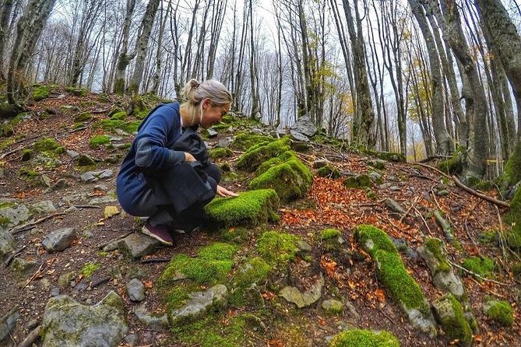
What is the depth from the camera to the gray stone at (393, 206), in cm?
423.4
